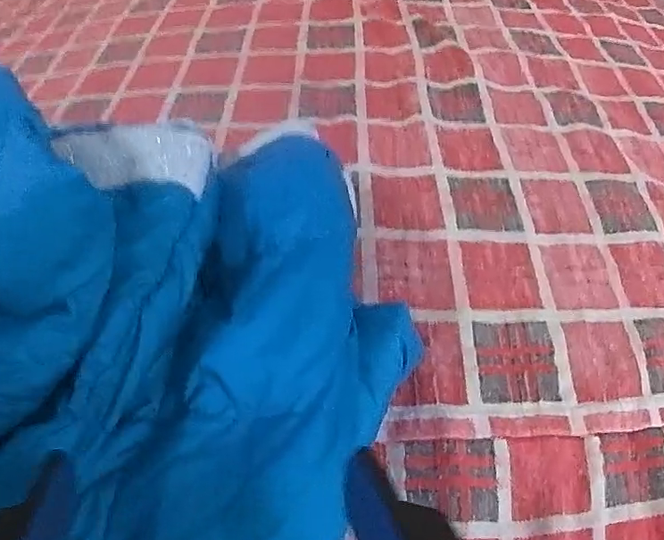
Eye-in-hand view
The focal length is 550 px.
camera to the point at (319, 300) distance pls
Approx. 19.2 cm.
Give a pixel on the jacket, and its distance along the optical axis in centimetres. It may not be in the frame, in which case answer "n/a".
(120, 378), 16.7 cm
